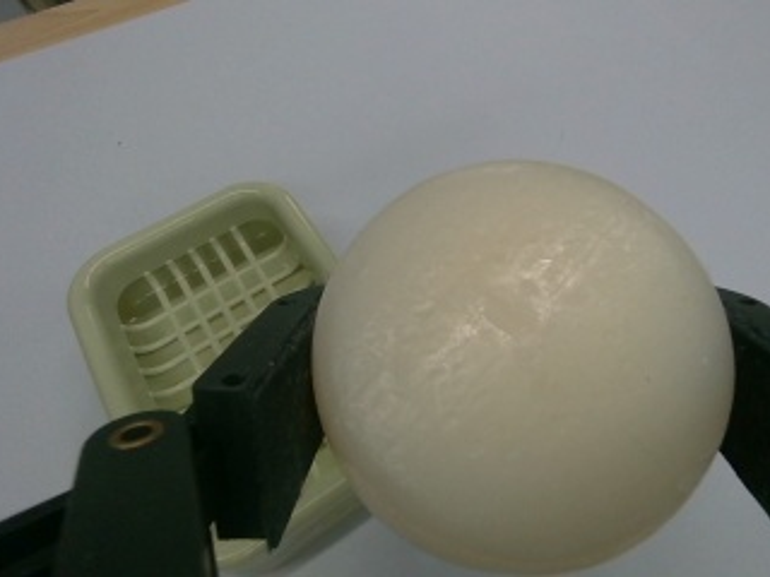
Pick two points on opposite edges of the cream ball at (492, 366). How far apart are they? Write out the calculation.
Actual span ~ 6.0 cm
Edges: (314, 366), (732, 366)
Span in pixels = 732 - 314 = 418 px
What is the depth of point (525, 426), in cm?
6.6
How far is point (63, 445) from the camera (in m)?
0.19
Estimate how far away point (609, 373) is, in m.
0.07
